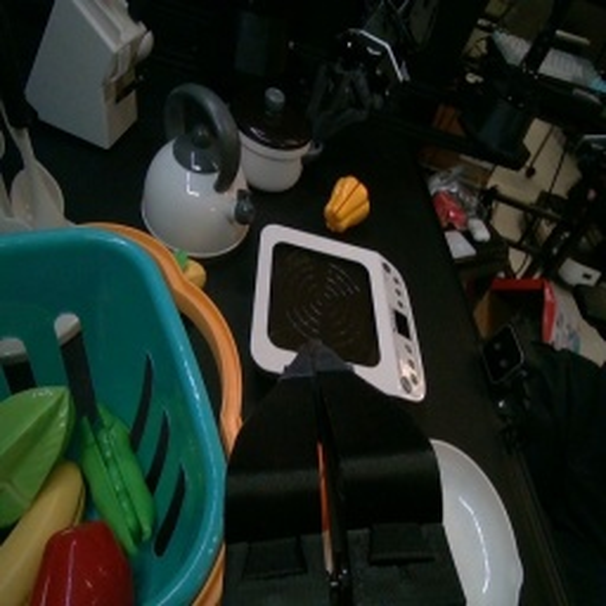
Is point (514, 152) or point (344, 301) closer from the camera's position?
point (344, 301)

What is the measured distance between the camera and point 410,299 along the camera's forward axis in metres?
0.47

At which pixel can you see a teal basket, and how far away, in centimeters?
[107,382], 25.6 centimeters

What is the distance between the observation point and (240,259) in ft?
1.41

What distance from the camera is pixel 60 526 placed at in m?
0.22

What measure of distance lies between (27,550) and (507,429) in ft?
1.37

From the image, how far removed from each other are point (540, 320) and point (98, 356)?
143.0 centimetres

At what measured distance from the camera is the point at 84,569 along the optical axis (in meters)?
0.19

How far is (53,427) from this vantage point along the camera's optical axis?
0.727 ft

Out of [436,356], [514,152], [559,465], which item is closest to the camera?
[436,356]

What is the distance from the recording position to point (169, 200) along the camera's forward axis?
367 mm

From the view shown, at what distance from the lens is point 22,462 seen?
214 millimetres

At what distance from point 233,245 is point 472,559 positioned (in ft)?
1.04

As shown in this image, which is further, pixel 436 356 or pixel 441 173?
pixel 441 173

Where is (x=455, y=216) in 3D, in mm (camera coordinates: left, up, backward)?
(-369, 164, -898)

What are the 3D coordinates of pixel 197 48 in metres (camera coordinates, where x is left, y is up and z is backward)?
(0.187, 0.341, -0.648)

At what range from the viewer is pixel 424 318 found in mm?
460

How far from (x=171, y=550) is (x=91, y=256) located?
0.461 ft
